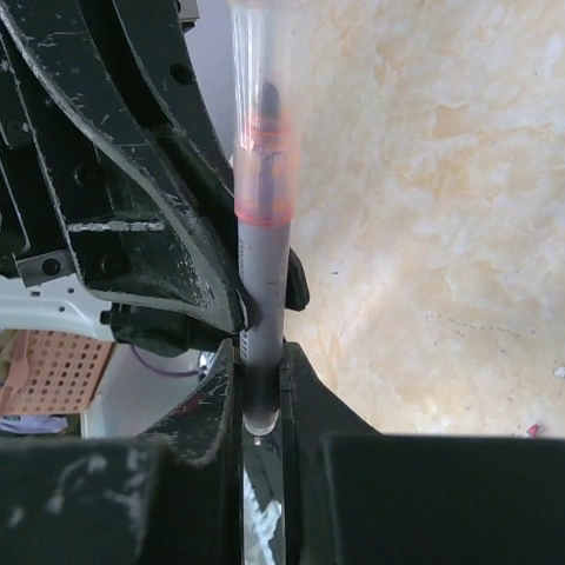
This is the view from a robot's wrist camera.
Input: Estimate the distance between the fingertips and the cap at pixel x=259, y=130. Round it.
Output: The separation between the fingertips and the cap at pixel x=259, y=130 measures 8 cm.
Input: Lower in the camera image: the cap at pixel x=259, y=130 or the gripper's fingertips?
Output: The gripper's fingertips are lower in the camera image.
